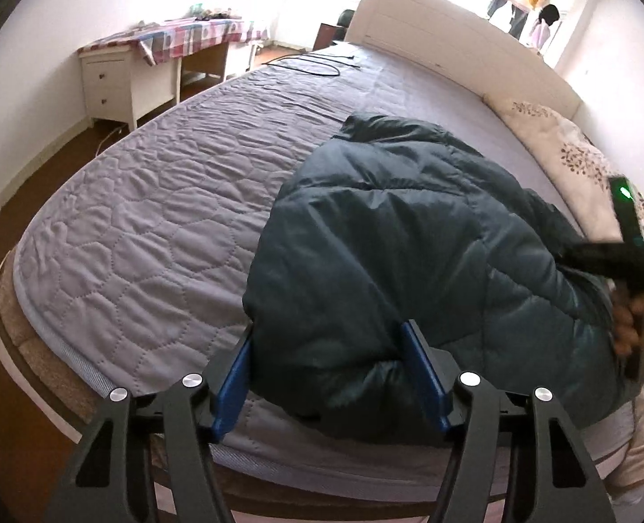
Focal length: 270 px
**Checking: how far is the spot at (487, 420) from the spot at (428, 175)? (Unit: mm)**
Approximately 171 millimeters.

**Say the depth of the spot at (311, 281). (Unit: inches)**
The spot at (311, 281) sits about 4.6 inches away.

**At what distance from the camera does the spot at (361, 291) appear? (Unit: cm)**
Somewhere near 11.7 centimeters.

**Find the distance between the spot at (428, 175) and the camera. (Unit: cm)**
The depth is 18.2 centimeters.

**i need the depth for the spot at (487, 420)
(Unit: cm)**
5.2 centimeters, roughly.

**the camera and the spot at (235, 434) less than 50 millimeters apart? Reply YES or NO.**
NO.

